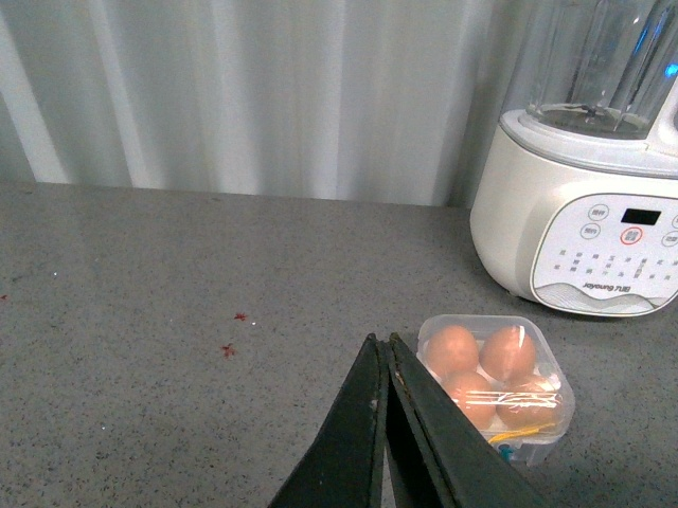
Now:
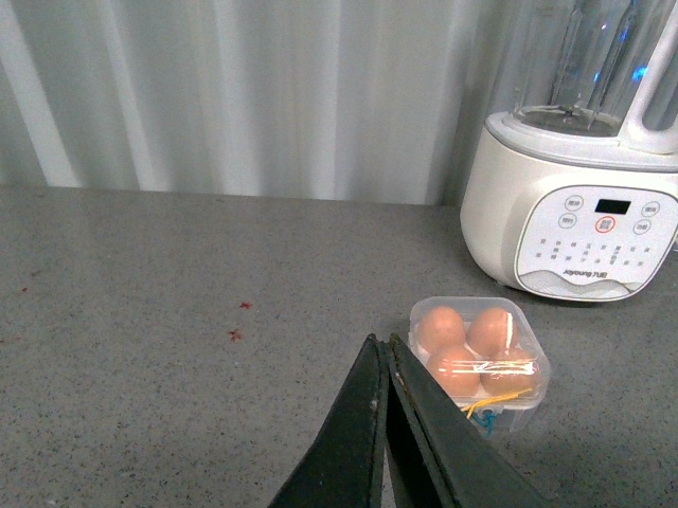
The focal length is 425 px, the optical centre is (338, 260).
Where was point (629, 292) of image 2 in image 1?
[653, 307]
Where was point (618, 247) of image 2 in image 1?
[644, 260]
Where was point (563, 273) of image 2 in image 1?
[582, 286]
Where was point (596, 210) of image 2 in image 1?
[623, 220]
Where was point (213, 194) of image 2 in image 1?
[209, 192]
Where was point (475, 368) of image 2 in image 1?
[491, 400]
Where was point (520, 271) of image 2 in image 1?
[536, 283]
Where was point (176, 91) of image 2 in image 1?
[170, 83]
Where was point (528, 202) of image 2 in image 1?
[547, 210]
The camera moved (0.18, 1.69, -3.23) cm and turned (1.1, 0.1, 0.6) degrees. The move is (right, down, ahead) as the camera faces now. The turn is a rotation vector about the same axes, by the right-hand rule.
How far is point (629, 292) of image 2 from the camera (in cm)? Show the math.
Match in image 1: (653, 307)
Lens distortion: small
Corrected for the turn = (653, 307) rotated by (-1.1, -0.1, -0.6) degrees = (653, 312)
Shift in x = 653 - 629 = 24 px
Pixels from centre = 653 - 338 = 315 px
Depth = (focal length · move right - pixels from centre · move ahead) / shift = (425 · 0.18 - 315 · (-3.23)) / 24 = (76.5 - (-1017.45)) / 24 = 1093.95 / 24 = 45.6 cm
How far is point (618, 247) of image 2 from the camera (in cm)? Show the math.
Match in image 1: (644, 260)
Lens distortion: small
Corrected for the turn = (644, 260) rotated by (-1.1, -0.1, -0.6) degrees = (643, 265)
Shift in x = 643 - 618 = 25 px
Pixels from centre = 643 - 338 = 305 px
Depth = (focal length · move right - pixels from centre · move ahead) / shift = (425 · 0.18 - 305 · (-3.23)) / 25 = (76.5 - (-985.15)) / 25 = 1061.65 / 25 = 42.5 cm
